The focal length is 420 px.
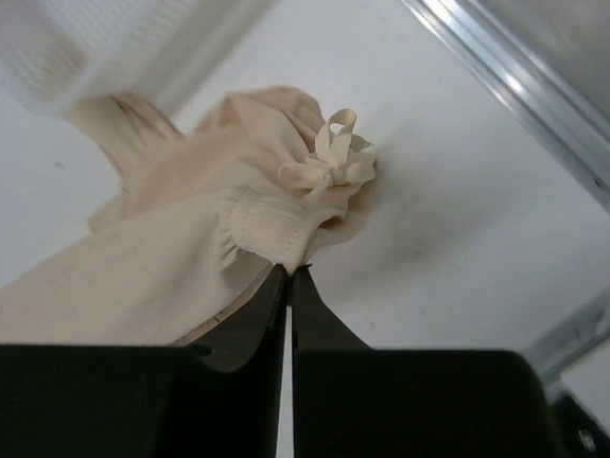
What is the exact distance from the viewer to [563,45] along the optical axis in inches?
13.97

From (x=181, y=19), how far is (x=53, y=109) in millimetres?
152

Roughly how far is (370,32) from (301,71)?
0.07 meters

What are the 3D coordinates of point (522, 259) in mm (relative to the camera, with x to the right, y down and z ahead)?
(199, 28, 375)

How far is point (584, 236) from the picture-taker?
361 mm

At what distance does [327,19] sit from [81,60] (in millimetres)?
284

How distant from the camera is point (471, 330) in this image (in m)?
0.39

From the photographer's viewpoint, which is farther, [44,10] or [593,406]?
[44,10]

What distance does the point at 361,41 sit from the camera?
0.39 m

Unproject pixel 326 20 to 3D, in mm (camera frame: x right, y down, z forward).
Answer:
(21, -203, 401)

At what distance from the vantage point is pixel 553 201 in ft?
1.20

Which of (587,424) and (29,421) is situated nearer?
(29,421)

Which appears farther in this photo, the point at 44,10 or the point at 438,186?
the point at 44,10

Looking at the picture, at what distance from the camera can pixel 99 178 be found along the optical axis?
48.1 cm

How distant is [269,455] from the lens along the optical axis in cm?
7.8

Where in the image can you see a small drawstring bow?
(330, 161)

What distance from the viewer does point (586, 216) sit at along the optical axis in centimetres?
35.9

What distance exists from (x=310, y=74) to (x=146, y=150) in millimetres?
198
